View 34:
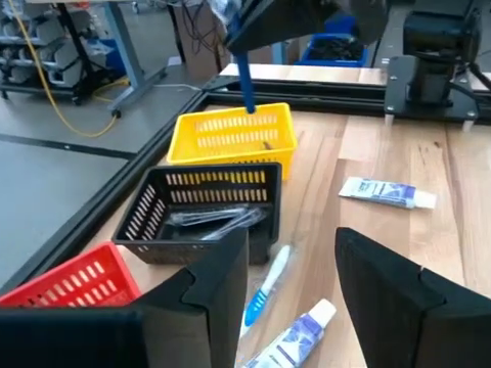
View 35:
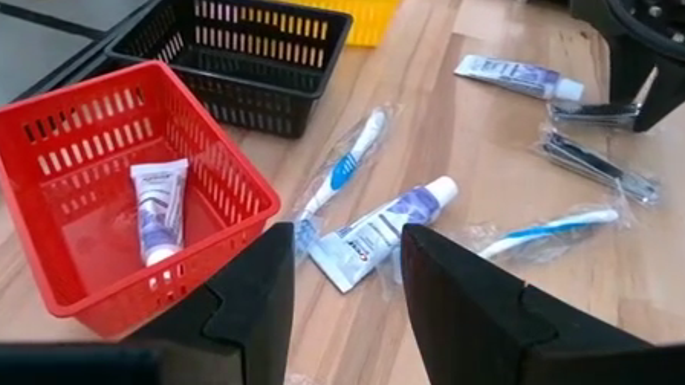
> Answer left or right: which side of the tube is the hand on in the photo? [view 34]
Left
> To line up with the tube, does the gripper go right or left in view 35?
Right
